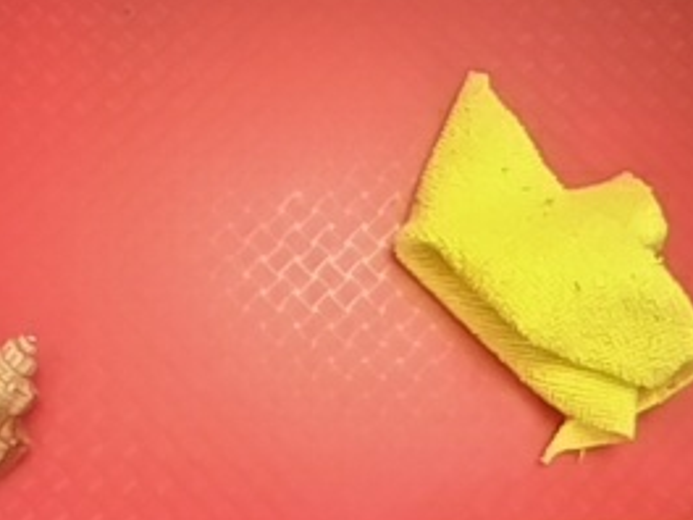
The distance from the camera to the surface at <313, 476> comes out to 0.301 m.
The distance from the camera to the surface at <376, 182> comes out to 0.329 m.
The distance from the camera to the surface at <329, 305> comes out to 0.316 m.
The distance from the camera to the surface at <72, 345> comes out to 0.303 m.
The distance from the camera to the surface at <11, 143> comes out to 0.320 m.
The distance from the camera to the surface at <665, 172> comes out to 0.340 m.
